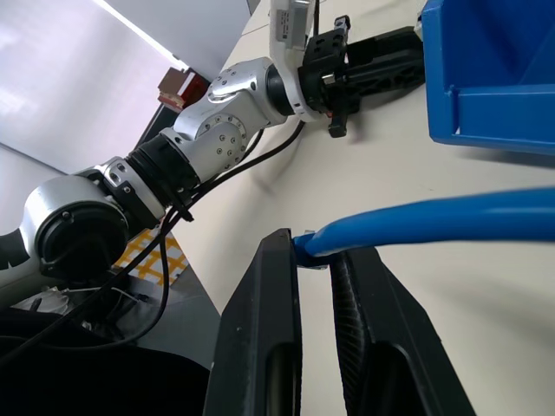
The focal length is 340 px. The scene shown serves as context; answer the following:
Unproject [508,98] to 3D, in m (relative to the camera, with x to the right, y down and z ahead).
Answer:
(0.101, -0.048, 0.147)

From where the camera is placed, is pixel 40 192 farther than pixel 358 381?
Yes

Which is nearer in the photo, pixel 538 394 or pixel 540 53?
pixel 538 394

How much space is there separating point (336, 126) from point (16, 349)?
0.981 feet

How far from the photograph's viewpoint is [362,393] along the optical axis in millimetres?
64

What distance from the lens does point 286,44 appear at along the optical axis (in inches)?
10.04

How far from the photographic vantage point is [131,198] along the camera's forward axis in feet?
0.928

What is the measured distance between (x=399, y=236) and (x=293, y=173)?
281 millimetres

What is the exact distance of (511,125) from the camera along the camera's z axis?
14.9 centimetres

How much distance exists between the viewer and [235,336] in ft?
0.202

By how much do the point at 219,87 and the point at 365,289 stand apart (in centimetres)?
29.4

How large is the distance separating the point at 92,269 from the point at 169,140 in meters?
0.124

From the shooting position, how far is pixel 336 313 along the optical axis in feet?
0.261

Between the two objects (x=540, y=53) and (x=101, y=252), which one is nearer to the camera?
(x=540, y=53)

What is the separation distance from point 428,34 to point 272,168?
222 mm

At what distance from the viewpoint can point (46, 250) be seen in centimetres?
24.2

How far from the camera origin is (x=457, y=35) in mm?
167

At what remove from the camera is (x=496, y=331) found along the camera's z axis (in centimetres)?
15.8

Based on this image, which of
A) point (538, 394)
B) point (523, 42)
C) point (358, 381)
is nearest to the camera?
point (358, 381)

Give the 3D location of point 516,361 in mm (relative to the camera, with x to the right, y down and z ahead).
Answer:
(105, 67, 148)

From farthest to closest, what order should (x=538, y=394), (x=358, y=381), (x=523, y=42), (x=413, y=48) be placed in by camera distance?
(x=413, y=48) → (x=523, y=42) → (x=538, y=394) → (x=358, y=381)

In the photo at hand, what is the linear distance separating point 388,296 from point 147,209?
26.1 cm

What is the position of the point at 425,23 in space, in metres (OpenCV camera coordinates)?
(0.074, -0.091, 0.167)
